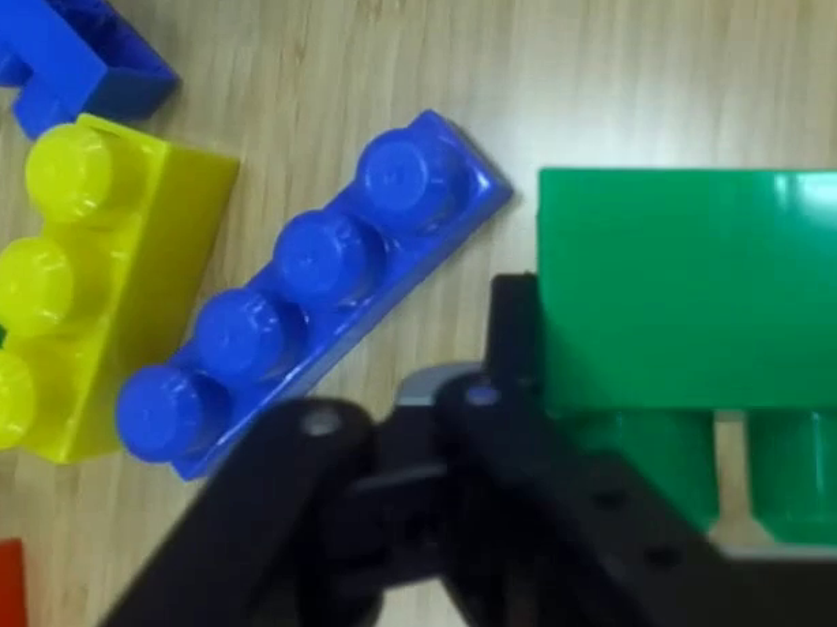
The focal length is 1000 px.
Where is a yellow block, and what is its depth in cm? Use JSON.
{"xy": [93, 284], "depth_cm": 28.1}
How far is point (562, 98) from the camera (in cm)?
29.4
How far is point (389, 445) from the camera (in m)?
0.119
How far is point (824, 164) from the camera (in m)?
0.274
